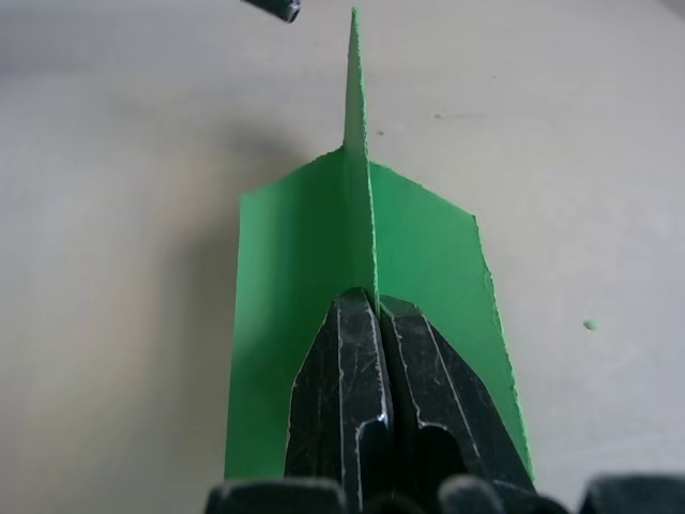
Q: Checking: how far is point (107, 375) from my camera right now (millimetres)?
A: About 115 millimetres.
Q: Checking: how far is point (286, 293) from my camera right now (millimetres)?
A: About 119 millimetres.
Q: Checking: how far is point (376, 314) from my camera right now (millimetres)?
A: About 81 millimetres.
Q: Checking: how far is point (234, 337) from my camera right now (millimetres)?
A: About 115 millimetres.
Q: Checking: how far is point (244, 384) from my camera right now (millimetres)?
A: About 107 millimetres.
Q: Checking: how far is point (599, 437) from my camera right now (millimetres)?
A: About 112 millimetres.
